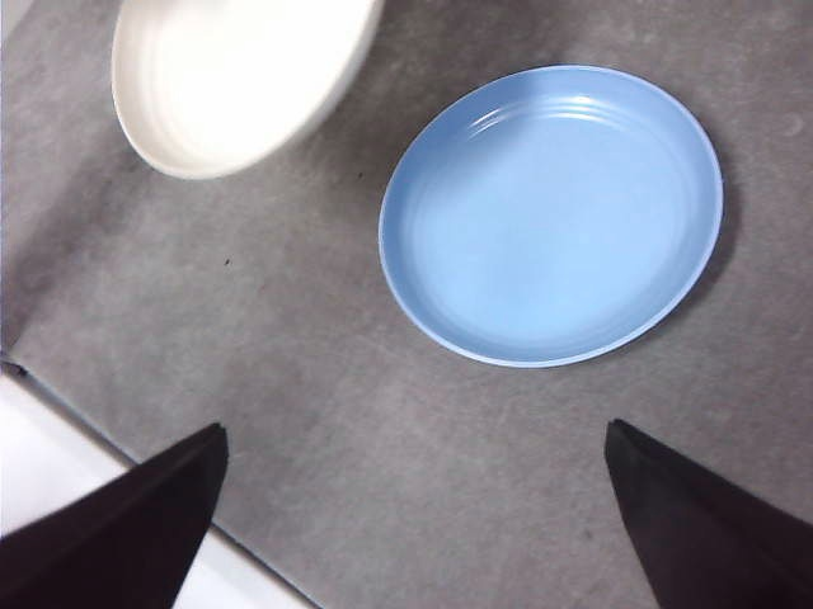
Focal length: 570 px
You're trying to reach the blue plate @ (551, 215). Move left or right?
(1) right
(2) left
1
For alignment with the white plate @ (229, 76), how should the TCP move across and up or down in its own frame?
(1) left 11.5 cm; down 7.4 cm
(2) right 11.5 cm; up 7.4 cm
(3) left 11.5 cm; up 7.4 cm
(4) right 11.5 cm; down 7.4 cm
3
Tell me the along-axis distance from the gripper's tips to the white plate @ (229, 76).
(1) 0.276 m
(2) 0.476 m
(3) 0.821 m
1
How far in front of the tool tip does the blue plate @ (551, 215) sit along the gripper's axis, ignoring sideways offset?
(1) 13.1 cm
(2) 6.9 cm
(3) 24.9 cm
3
